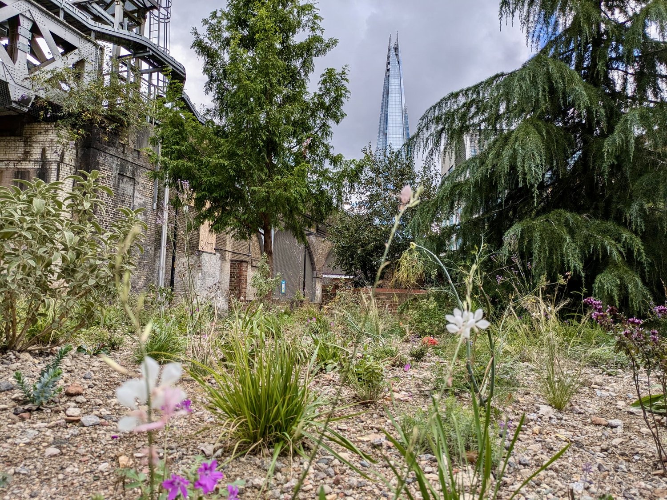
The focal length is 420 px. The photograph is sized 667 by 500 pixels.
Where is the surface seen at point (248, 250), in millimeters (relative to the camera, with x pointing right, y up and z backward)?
(-3561, -37, -17594)

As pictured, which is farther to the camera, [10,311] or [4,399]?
[10,311]

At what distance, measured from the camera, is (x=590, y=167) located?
5.85 metres

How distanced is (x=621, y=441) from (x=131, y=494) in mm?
2283

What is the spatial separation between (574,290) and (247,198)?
624 cm

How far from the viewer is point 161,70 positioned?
46.2 ft

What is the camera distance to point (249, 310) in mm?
3535

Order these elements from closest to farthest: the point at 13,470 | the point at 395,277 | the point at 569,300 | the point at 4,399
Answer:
the point at 13,470 → the point at 4,399 → the point at 569,300 → the point at 395,277

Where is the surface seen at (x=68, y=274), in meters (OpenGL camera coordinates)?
(-1.76, -0.17, -2.80)

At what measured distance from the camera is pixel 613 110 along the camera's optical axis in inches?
238

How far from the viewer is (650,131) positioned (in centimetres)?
534

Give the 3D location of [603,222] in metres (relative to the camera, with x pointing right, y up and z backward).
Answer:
(3.55, 0.37, -5.54)

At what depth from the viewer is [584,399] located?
2.91 metres

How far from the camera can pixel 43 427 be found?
74.9 inches

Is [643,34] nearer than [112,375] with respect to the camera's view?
No

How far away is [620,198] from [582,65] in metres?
2.31

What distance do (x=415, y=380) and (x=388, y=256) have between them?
8.59m

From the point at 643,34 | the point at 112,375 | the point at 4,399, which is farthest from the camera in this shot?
the point at 643,34

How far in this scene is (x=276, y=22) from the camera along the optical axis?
369 inches

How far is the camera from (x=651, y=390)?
3.04 metres

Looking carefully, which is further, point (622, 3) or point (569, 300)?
point (622, 3)

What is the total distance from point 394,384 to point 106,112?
996 centimetres

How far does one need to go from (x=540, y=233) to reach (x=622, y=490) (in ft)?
13.5
